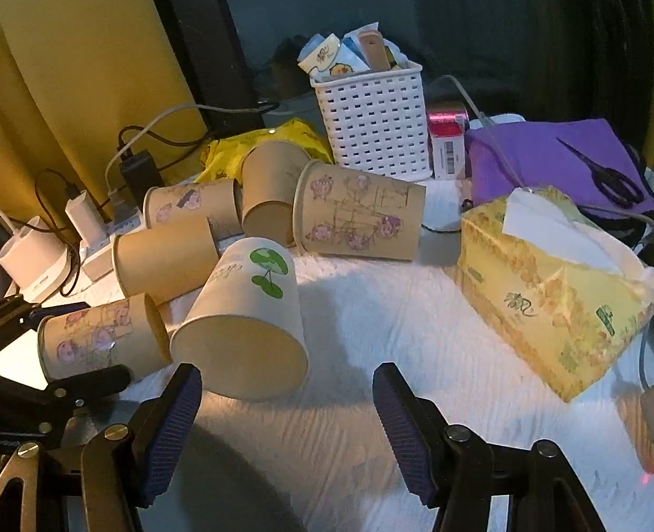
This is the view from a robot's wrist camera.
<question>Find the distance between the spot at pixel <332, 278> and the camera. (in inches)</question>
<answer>That's 9in.</answer>
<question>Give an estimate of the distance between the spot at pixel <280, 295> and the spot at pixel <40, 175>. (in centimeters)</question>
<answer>roughly 37cm</answer>
